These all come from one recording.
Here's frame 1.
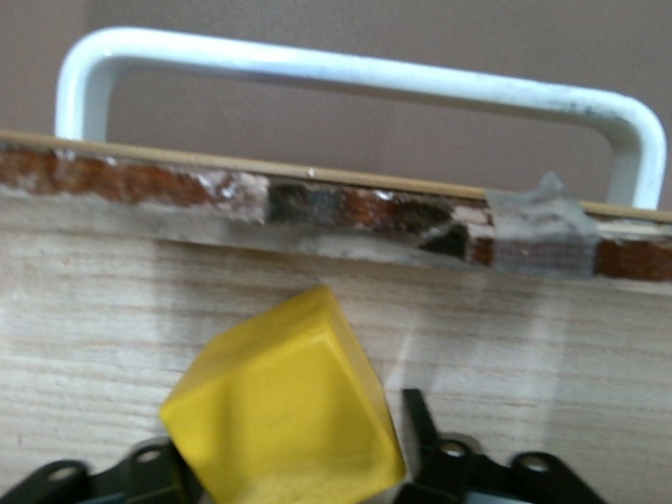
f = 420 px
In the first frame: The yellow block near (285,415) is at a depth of 4 in.
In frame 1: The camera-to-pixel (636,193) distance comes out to 5 in.
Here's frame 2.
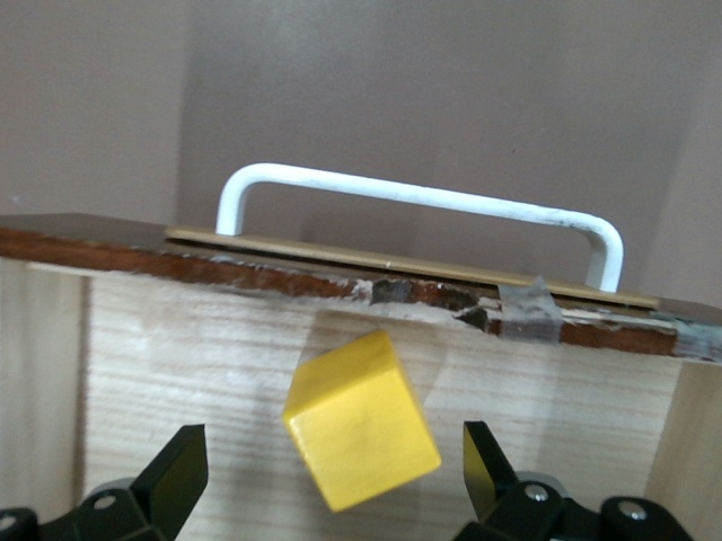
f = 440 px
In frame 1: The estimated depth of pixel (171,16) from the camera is 9 in.
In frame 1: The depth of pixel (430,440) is 5 in.
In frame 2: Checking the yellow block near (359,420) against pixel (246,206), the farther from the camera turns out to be pixel (246,206).
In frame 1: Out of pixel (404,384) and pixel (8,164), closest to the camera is pixel (8,164).
